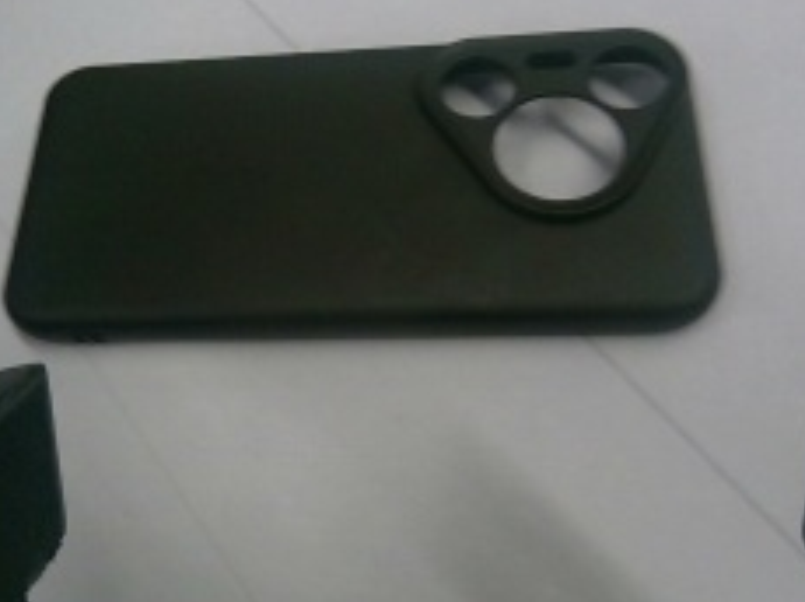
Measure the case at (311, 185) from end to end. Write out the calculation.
Actual size: about 16.1 cm
Endpoints: (27, 191), (703, 178)
Size in the image = sqrt((703 - 27)^2 + (191 - 178)^2) = 676 px
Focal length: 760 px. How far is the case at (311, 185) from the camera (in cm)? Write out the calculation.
Distance = focal length * actual size / size in the image = 760 * 16.1 / 676 = 18.1 cm
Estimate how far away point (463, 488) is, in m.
0.162
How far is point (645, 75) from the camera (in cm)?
18.9
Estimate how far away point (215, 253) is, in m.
0.177
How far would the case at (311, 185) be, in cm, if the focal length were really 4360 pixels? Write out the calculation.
Distance = focal length * actual size / size in the image = 4360 * 16.1 / 676 = 103.8 cm
